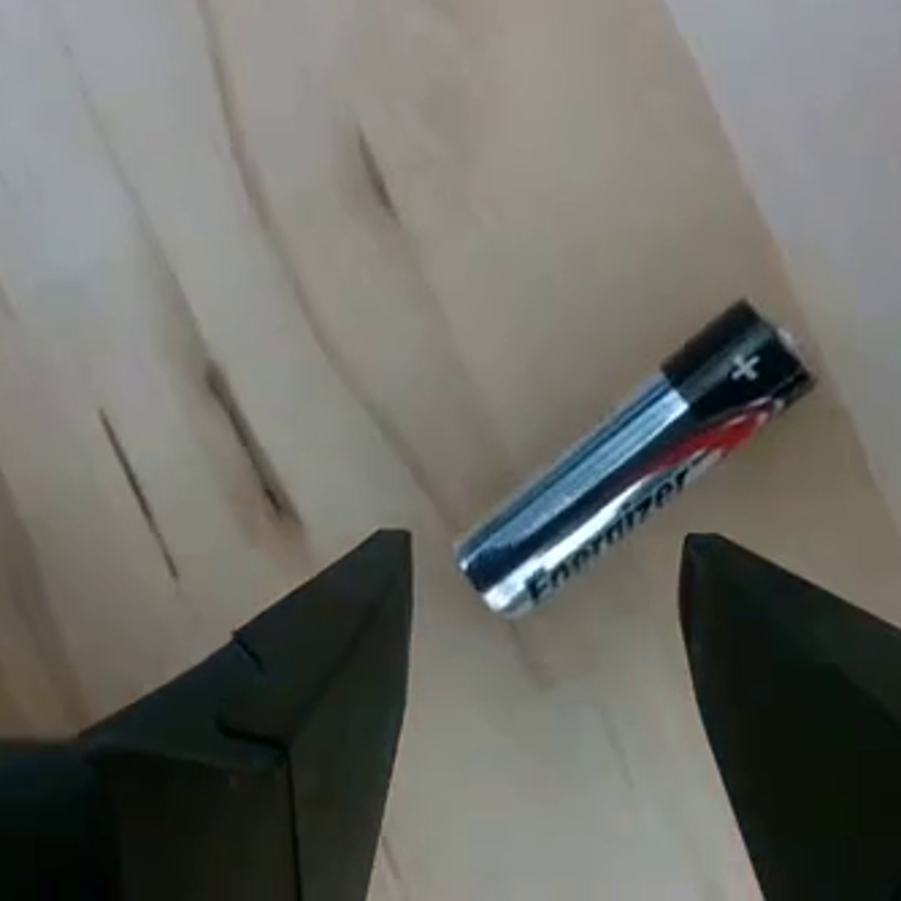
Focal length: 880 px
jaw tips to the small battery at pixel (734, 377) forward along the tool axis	5 millimetres
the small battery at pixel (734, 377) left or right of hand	right
